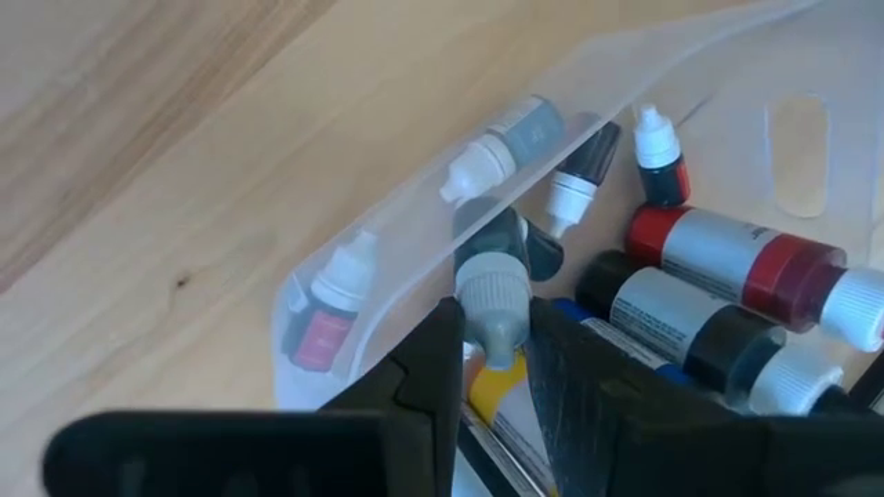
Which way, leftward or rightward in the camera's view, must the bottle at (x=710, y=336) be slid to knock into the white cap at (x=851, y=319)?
Rightward.
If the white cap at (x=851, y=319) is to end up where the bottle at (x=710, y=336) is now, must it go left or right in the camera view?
Left.
